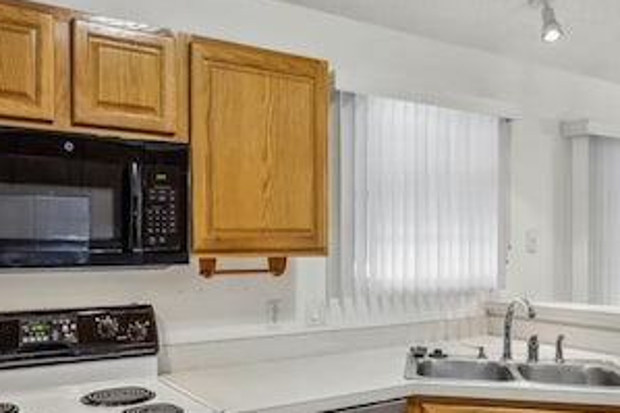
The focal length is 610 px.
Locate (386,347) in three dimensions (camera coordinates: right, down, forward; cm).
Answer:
(35, 66, 279)

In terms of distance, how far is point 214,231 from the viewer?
6.73ft

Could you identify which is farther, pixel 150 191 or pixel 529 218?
pixel 529 218

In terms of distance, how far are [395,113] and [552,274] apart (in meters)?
1.46

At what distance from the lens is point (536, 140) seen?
3524mm

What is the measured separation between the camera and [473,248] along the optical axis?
3.14m

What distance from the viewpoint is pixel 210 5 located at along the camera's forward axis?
2.51 m

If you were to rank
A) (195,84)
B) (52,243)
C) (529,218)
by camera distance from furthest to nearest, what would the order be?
(529,218), (195,84), (52,243)

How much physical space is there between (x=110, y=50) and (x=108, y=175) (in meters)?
0.38

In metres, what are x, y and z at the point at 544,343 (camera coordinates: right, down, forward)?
(1.12, 0.67, 2.94)

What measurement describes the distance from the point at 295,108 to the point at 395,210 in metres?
0.84

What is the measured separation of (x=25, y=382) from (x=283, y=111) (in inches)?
49.1

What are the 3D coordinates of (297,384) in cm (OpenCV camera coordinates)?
(-4, 61, 204)

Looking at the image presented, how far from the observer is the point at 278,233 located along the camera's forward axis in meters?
2.19

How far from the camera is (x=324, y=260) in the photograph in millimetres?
2666

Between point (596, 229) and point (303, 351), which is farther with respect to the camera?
point (596, 229)

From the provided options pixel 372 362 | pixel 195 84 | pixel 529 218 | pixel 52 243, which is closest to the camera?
pixel 52 243

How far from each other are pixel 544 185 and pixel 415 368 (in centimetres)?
167

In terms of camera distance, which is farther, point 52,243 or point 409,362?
point 409,362

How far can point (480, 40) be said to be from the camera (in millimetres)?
3233

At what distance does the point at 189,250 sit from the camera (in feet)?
6.51

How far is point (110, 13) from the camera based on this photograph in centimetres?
230

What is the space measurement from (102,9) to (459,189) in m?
1.81
